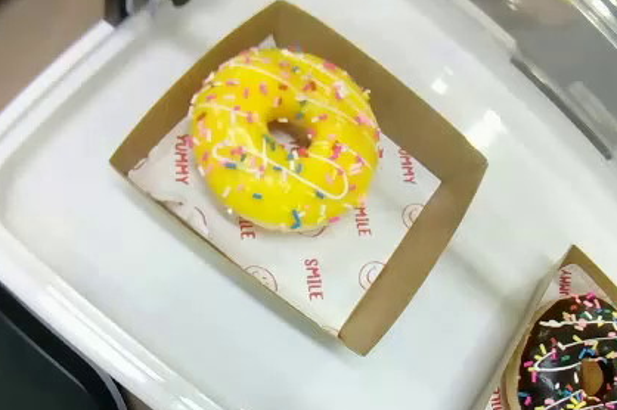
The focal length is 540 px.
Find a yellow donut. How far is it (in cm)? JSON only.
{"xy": [279, 186], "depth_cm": 22.9}
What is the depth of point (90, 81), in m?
0.239
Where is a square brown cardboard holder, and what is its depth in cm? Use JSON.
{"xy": [411, 121], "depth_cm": 27.1}
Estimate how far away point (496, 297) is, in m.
0.286
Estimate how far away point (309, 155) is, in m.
0.239
